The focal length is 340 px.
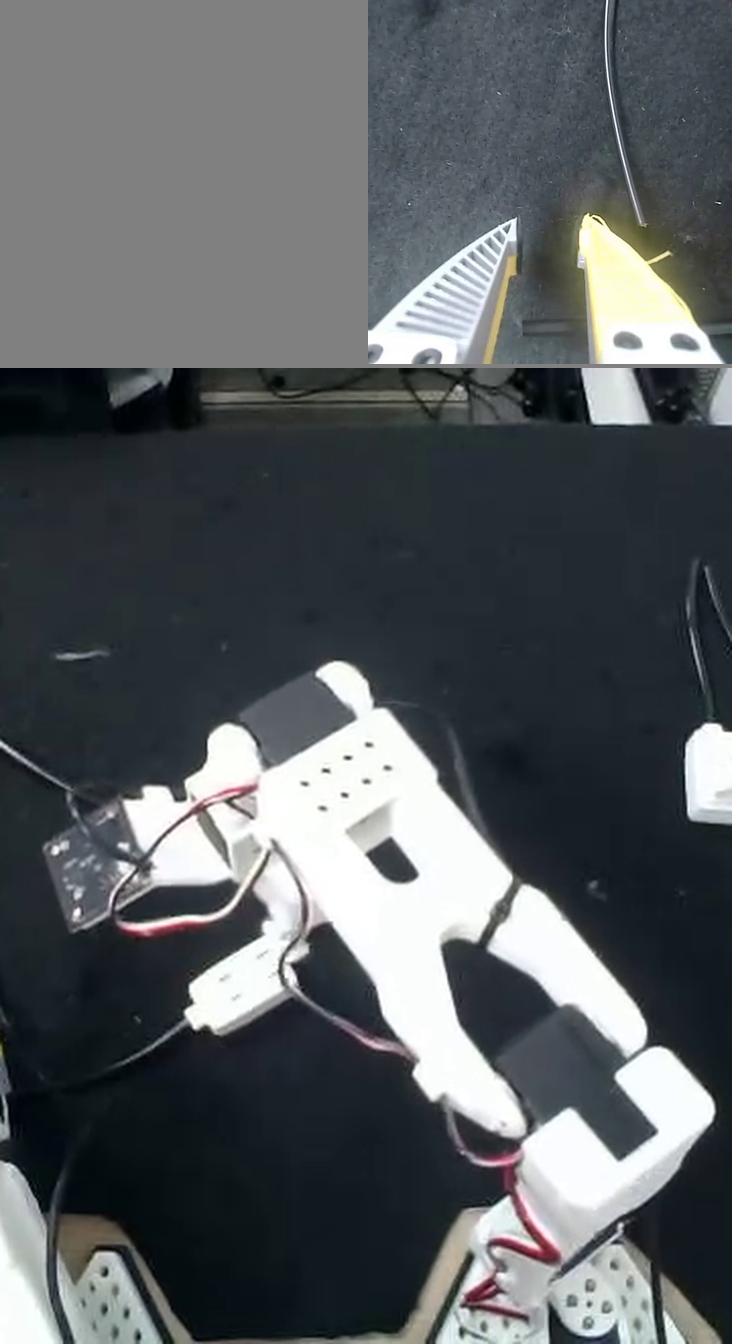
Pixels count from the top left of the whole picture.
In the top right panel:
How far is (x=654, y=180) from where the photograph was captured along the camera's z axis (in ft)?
0.432

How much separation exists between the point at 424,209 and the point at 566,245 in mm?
59

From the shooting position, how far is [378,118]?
5.72 inches

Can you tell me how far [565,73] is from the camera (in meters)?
0.137

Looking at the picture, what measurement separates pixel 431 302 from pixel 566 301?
0.206 feet

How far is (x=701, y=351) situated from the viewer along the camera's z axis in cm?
7.0

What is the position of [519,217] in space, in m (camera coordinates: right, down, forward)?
(-0.012, 0.014, 0.136)

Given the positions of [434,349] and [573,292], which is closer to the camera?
[434,349]

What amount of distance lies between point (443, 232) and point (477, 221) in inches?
0.57

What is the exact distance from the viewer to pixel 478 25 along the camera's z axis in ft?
0.467

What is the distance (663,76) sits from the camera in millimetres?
133

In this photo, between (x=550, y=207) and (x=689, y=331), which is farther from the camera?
(x=550, y=207)

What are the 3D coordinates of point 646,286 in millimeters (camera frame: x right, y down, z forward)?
(25, 27, 91)

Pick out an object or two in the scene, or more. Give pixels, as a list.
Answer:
- thin black cable (619, 137)

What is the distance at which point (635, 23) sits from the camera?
0.444 ft

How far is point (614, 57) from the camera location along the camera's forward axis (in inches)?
5.34

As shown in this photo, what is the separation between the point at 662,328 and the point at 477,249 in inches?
2.20
